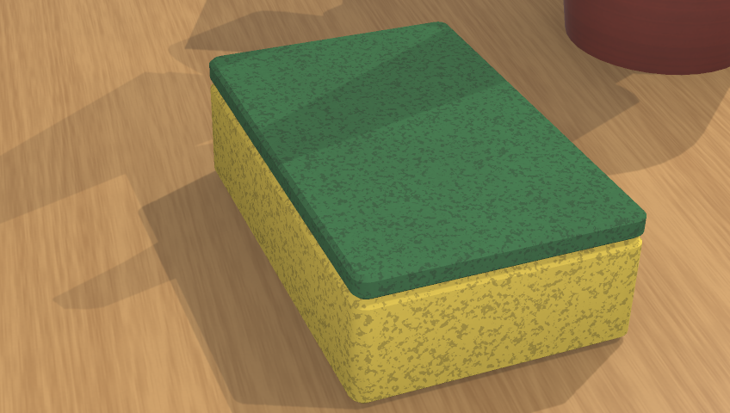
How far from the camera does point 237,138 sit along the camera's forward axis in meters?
0.330

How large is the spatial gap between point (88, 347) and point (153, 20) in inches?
6.93

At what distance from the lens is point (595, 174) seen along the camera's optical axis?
0.298 metres

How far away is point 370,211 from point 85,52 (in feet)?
0.573

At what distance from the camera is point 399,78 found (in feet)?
1.103

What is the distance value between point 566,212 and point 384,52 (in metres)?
0.086

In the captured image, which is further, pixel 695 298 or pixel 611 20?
pixel 611 20

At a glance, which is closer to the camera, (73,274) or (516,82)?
(73,274)

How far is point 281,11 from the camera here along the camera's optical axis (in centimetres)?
45.3

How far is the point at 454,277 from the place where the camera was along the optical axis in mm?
271

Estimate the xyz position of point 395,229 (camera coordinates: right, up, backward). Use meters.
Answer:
(0.007, -0.005, -0.278)

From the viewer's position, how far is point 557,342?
294mm

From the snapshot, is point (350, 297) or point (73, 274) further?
point (73, 274)

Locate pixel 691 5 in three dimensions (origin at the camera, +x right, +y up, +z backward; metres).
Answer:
(0.101, 0.062, -0.401)

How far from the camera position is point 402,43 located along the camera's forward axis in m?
0.354

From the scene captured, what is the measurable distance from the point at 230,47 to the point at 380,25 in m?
0.053

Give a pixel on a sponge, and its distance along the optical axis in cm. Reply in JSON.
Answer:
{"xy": [420, 207], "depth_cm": 28.5}

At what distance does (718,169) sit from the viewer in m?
0.369
